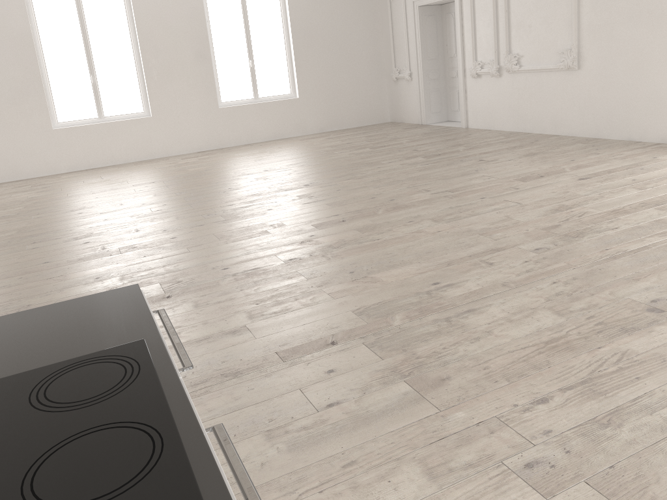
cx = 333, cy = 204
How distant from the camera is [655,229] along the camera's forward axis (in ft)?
14.0

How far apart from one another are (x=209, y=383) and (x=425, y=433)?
1.10m

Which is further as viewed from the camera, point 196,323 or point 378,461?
point 196,323

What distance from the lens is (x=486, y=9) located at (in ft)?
32.7

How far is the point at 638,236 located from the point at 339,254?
7.20 ft

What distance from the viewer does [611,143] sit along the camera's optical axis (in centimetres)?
787

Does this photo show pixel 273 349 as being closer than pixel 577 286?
Yes

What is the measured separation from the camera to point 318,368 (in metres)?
2.82

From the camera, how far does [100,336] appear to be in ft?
4.27

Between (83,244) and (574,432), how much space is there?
4.78m

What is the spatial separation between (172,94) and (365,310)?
29.9ft

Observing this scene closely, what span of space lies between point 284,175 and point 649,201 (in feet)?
15.2

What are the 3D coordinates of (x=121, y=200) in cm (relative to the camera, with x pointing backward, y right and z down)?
(-757, -279, -5)

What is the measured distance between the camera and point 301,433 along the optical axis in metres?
2.33

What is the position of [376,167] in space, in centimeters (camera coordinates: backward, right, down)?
(-794, 60, -50)

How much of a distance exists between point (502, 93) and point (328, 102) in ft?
13.7

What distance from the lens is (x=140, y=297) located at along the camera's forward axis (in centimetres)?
151

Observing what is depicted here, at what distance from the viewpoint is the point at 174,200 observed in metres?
7.16

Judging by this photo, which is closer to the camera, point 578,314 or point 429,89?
point 578,314

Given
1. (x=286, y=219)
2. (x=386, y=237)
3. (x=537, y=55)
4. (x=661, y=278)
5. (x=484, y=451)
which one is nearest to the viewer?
(x=484, y=451)

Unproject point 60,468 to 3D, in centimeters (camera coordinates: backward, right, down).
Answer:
(-85, -40, 39)

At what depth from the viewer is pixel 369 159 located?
28.5ft

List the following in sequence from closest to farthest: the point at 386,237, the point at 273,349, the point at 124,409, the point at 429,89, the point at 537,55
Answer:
the point at 124,409 < the point at 273,349 < the point at 386,237 < the point at 537,55 < the point at 429,89
